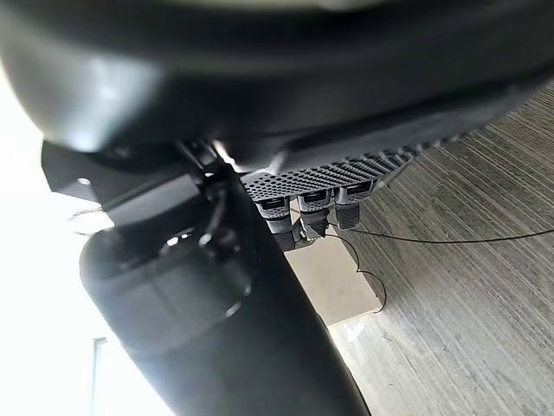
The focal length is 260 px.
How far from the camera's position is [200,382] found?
0.06 m

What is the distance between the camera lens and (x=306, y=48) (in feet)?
0.15

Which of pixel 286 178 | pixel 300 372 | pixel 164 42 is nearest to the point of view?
pixel 164 42

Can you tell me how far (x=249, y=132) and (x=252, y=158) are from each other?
1.9 centimetres

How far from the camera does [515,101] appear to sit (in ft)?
0.20

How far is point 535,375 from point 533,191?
0.48m

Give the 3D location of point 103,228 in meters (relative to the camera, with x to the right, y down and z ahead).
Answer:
(-0.047, 0.003, 0.070)

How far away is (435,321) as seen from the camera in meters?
0.88

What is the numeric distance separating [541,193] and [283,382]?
87.5 centimetres

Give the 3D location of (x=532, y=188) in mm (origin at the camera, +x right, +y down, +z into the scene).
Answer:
(644, -71, 652)

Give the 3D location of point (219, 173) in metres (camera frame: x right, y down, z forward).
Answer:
(-0.015, -0.012, 0.070)

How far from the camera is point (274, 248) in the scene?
75 millimetres

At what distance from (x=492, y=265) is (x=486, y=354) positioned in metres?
0.26

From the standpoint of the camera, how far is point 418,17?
46mm

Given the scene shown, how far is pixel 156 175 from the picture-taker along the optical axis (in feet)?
0.20

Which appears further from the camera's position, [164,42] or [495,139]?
[495,139]

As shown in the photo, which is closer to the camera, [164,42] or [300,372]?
[164,42]

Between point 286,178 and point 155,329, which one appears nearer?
point 155,329

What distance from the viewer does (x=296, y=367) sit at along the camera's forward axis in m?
0.07

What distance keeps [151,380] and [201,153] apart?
0.06 meters

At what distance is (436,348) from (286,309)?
1.07 m

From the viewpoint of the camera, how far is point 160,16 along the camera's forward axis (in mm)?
43

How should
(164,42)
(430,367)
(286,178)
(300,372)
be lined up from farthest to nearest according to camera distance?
(430,367) → (286,178) → (300,372) → (164,42)
